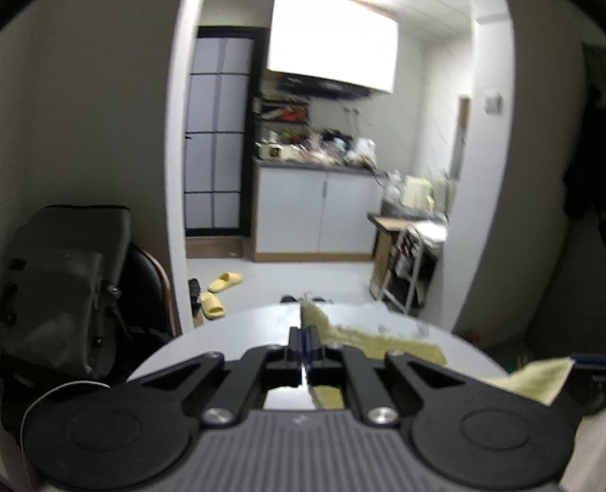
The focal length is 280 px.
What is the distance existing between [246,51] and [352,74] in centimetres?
92.3

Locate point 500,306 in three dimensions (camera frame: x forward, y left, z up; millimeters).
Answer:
(1186, -1044, -209)

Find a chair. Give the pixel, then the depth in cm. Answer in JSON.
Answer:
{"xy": [144, 295], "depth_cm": 57.9}

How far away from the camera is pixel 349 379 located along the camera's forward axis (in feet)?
0.256

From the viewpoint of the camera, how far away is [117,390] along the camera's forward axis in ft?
0.203

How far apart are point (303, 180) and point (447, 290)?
1227 mm

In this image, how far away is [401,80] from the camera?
2.120m

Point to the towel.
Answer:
(379, 340)

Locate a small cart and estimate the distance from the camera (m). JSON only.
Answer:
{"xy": [409, 249], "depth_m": 1.326}

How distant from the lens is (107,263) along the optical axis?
1.676ft

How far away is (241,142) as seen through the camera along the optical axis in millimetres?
2186

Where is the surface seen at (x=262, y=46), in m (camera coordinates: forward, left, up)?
(1.799, 0.319, 1.845)

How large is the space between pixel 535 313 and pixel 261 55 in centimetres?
285.5

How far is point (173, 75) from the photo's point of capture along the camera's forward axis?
1.750 ft

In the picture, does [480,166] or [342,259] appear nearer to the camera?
[480,166]

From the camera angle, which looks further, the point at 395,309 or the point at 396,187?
the point at 396,187

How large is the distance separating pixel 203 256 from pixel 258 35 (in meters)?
1.962

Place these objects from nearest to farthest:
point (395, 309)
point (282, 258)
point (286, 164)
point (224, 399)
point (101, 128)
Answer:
point (224, 399) < point (101, 128) < point (395, 309) < point (286, 164) < point (282, 258)

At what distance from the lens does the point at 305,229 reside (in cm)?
210.7

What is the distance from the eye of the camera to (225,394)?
0.228 ft
